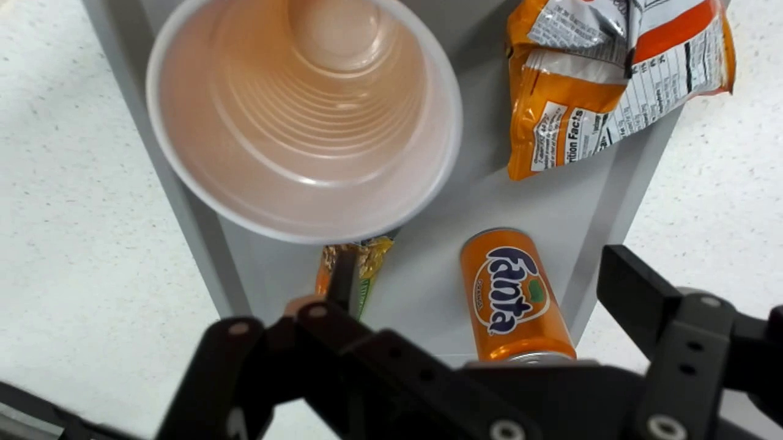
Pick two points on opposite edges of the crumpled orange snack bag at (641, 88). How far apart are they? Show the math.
Real span ≈ 10.8 cm
Edges: (509, 90), (732, 87)
Span in the image = √((732 − 509)² + (90 − 87)²) = 223 px
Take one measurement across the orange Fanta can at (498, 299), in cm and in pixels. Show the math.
Real span ≈ 5.3 cm
Edges: (468, 306), (551, 289)
Span in the image = √((551 − 468)² + (306 − 289)²) = 85 px
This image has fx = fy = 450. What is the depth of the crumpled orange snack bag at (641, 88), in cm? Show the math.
Depth = focal length × real span / span in the image = 450 × 10.8 / 223 = 21.8 cm
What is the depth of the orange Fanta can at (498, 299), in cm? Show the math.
Depth = focal length × real span / span in the image = 450 × 5.3 / 85 = 28.1 cm
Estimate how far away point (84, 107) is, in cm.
26.0
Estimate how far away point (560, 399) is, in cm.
8.5
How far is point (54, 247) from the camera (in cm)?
33.4
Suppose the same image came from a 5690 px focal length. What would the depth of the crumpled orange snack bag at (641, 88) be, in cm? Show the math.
Depth = focal length × real span / span in the image = 5690 × 10.8 / 223 = 275.6 cm
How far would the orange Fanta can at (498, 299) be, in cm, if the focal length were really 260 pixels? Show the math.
Depth = focal length × real span / span in the image = 260 × 5.3 / 85 = 16.2 cm
